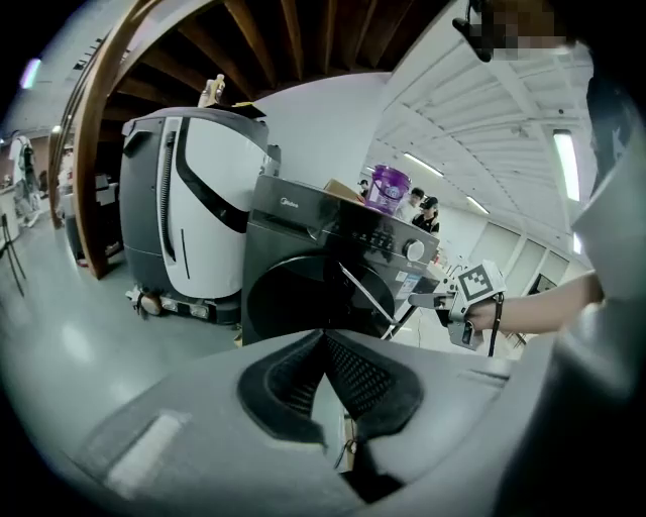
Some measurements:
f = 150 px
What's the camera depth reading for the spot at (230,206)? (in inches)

21

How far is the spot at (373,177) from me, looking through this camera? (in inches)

23

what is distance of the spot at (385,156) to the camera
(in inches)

152

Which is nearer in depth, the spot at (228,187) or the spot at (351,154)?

spot at (228,187)

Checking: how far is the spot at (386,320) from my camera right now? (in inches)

19

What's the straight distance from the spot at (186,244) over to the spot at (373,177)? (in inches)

32

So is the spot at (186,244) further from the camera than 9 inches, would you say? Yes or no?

yes

